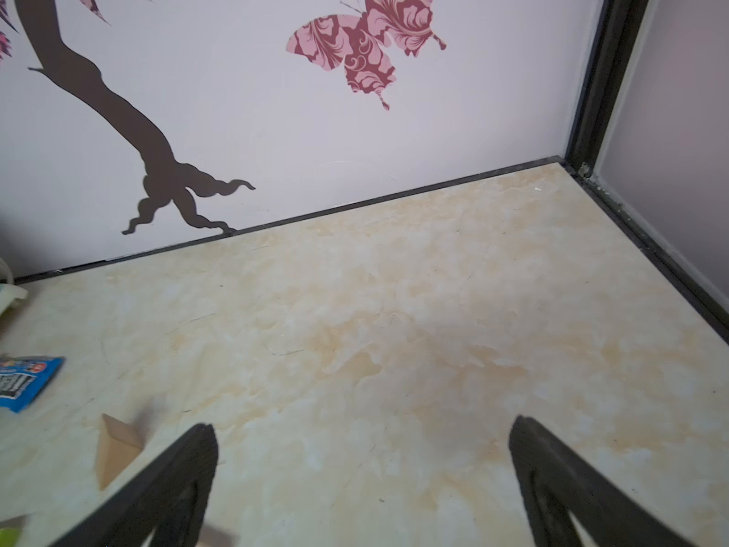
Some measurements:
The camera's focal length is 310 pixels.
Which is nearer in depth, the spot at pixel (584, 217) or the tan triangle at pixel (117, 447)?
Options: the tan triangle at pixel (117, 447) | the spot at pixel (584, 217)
the tan triangle at pixel (117, 447)
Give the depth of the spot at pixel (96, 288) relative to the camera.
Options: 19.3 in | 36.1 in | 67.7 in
19.3 in
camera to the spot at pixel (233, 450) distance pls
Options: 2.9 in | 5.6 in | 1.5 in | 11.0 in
11.0 in
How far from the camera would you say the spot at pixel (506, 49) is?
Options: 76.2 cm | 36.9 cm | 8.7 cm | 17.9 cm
36.9 cm
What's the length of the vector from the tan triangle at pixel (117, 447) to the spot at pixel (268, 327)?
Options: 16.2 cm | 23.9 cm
16.2 cm
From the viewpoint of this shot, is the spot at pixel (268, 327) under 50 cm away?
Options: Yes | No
Yes
